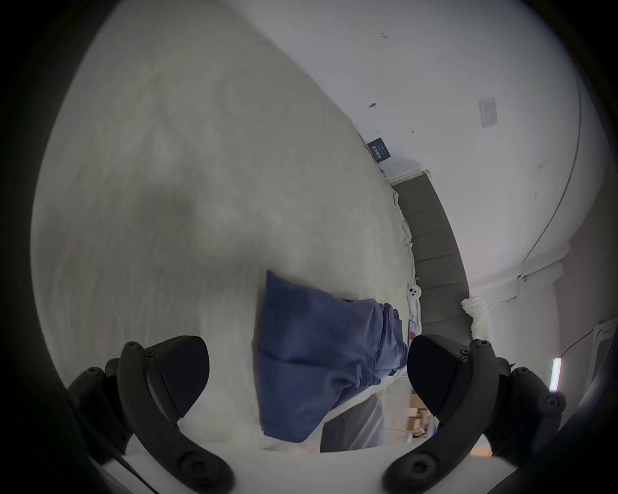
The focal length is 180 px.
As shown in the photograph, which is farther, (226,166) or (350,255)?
(350,255)

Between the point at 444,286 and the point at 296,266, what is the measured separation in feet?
2.79

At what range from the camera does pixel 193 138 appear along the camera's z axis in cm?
13.0

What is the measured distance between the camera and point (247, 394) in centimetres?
11.5

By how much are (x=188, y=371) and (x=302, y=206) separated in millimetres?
227

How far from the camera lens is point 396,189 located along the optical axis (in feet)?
3.77

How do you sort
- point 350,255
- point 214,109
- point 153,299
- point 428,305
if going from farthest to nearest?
point 428,305 > point 350,255 > point 214,109 > point 153,299

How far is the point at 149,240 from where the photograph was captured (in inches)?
3.63

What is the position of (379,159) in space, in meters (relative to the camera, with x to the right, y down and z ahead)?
(0.486, -0.617, 1.115)

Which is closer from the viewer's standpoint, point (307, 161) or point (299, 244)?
point (299, 244)

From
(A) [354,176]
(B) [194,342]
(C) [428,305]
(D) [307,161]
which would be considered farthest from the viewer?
(C) [428,305]

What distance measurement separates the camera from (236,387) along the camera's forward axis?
0.11 meters

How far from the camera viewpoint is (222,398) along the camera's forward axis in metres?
0.10

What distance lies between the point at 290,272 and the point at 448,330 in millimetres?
839

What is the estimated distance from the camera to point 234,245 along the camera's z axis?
0.15 meters

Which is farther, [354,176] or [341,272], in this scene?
[354,176]

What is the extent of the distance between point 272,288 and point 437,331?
33.43 inches

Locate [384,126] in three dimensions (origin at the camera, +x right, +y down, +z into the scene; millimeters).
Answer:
(456, -741, 901)

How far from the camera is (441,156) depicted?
0.99 meters

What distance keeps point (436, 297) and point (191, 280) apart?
0.94m

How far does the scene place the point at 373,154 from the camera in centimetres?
108.4

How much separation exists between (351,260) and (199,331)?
275mm

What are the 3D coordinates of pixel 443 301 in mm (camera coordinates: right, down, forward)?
(630, 253, 685)
